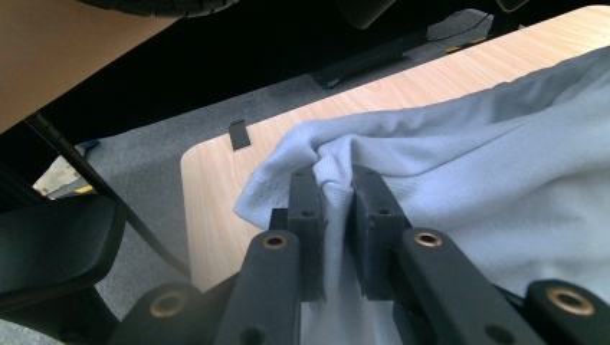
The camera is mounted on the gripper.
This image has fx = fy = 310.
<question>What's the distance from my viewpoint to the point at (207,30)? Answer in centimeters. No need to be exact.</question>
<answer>122 centimeters</answer>
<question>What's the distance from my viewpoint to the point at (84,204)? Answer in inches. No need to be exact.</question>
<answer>11 inches</answer>
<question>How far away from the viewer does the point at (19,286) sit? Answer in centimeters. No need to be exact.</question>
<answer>23 centimeters</answer>
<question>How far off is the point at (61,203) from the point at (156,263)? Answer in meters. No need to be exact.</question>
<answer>0.89 meters</answer>
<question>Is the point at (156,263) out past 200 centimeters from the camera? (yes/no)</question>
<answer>no</answer>
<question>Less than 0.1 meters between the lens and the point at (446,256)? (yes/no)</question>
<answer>yes</answer>
